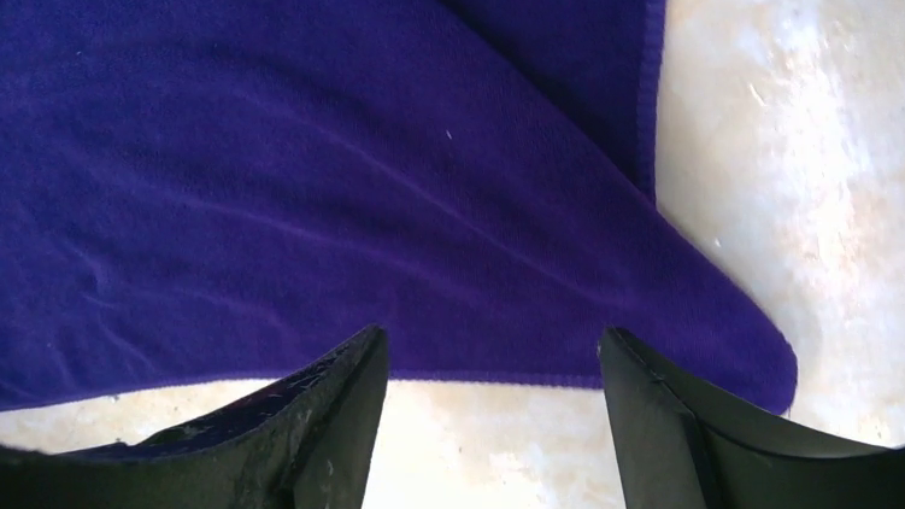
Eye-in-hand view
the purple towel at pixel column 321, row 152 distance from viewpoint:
210 mm
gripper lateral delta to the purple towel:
Left: 73 mm
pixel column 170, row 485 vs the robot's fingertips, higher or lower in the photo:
Lower
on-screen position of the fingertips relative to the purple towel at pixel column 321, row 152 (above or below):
Below
